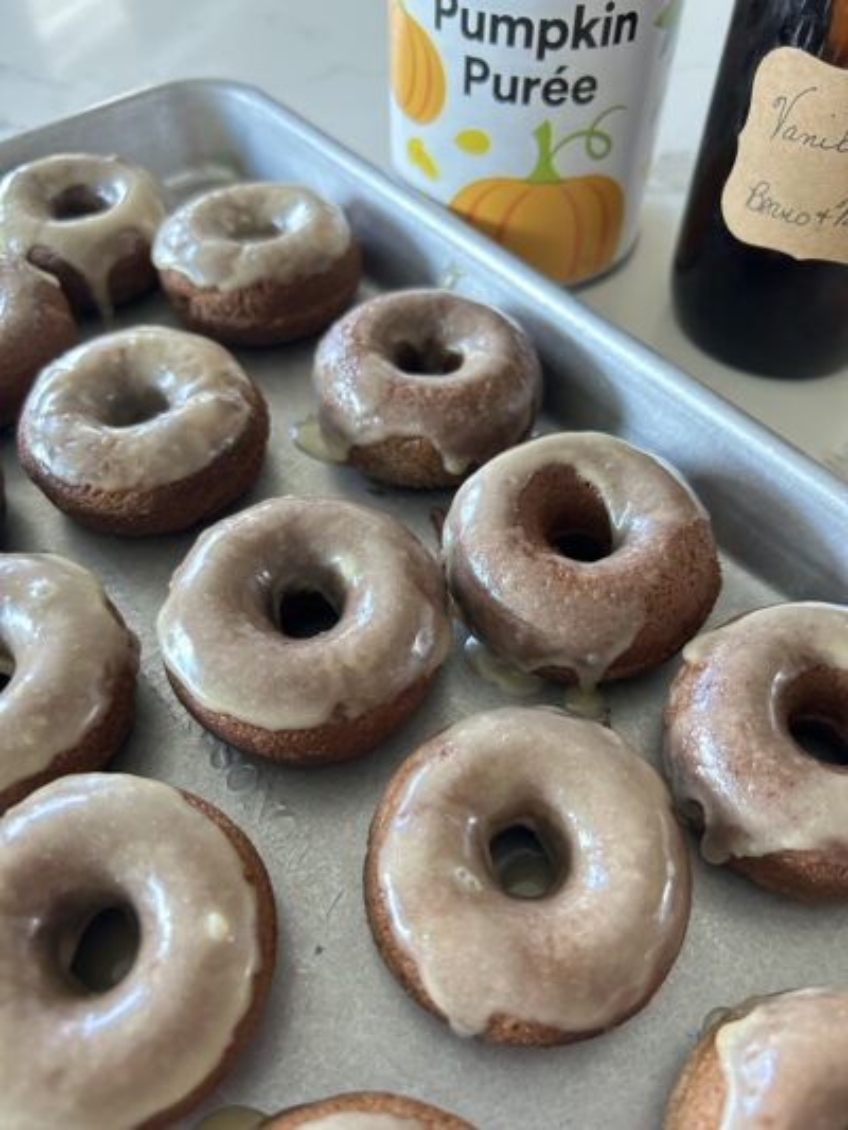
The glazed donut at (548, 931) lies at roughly 0.37 m from the camera.
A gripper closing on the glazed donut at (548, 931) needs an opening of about 0.08 m.
